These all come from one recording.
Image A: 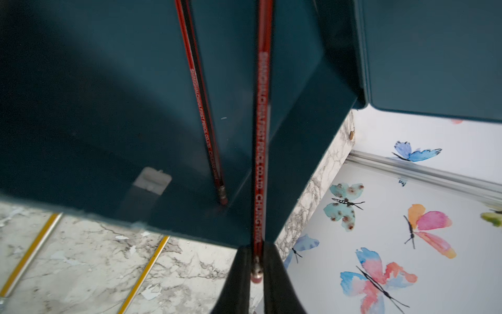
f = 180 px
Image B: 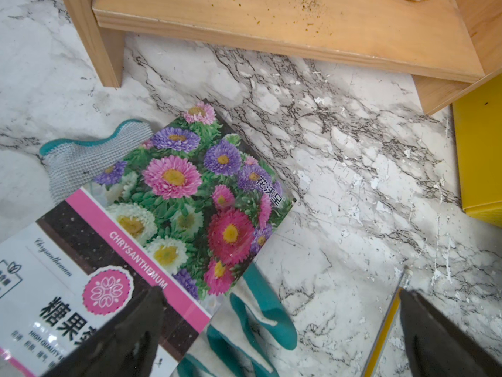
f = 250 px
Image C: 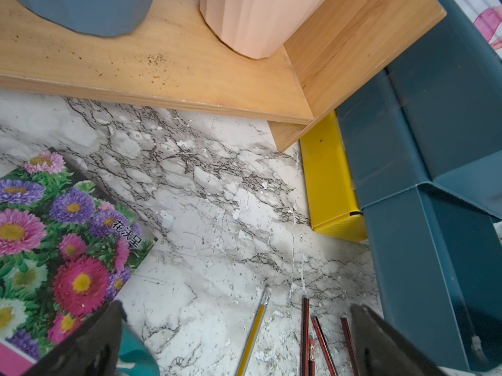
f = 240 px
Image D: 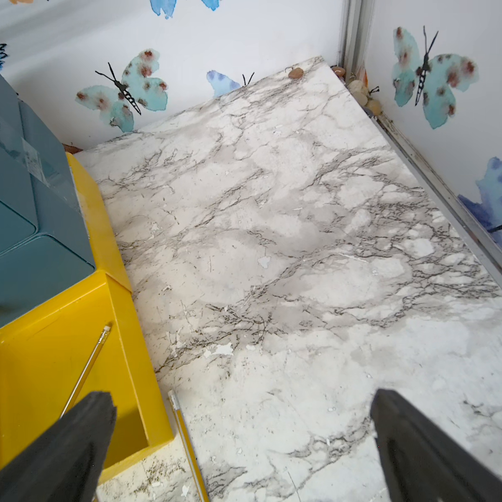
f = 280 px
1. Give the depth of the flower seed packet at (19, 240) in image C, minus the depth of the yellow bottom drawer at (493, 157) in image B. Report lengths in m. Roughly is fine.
-0.11 meters.
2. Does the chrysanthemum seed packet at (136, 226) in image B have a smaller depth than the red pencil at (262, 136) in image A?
No.
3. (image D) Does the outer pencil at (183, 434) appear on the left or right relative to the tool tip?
Left.
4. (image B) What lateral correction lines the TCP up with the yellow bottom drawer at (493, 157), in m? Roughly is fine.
0.23 meters to the right.
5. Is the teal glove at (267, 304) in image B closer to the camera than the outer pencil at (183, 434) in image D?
Yes.
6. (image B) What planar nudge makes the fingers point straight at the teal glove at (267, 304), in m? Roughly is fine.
0.01 meters to the left, then 0.08 meters down.
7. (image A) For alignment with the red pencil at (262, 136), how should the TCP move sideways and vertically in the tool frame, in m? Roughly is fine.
0.00 meters to the right, then 0.06 meters up.
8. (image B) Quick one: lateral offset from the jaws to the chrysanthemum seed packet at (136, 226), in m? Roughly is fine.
0.09 meters to the left.
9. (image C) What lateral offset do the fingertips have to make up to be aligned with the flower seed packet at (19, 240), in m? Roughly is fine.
0.14 meters to the left.
